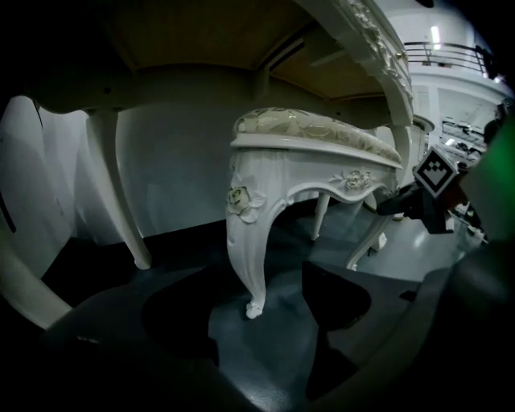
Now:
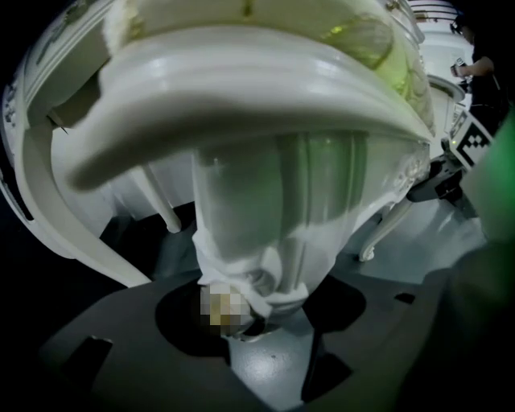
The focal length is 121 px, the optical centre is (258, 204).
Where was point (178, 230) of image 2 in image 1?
[147, 267]
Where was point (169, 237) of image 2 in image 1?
[136, 274]
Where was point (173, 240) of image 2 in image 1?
[141, 279]
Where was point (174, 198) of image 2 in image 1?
[145, 224]
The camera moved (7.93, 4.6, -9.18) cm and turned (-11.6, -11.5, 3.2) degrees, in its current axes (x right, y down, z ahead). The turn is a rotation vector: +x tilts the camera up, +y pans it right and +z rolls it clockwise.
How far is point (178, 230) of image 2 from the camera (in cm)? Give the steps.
Match in image 1: (147, 267)
Lens distortion: too large to triangulate
Depth ≈ 54.8 cm
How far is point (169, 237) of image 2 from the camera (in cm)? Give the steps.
Match in image 1: (136, 274)
Lens distortion: too large to triangulate
Depth ≈ 53.3 cm
